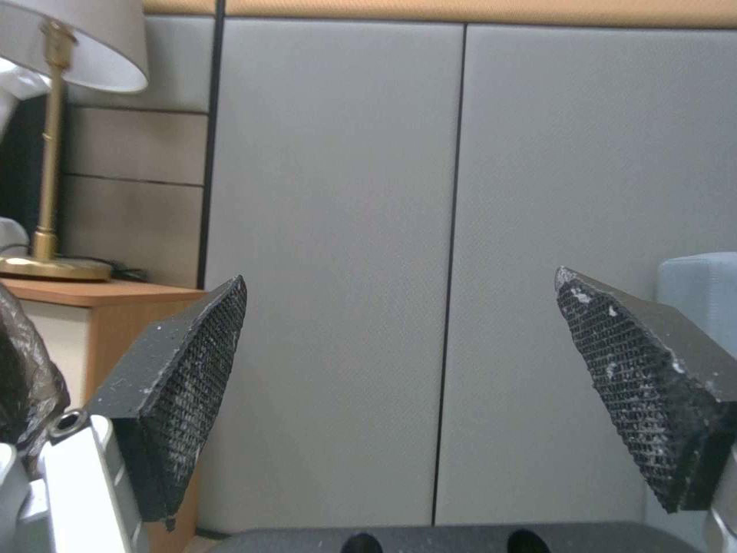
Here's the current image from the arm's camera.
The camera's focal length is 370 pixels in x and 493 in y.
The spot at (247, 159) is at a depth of 80.5 cm.
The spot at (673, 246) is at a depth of 68.2 cm.
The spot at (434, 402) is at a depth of 74.3 cm.
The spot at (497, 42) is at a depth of 74.1 cm.
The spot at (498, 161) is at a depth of 73.4 cm.
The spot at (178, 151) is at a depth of 82.8 cm.
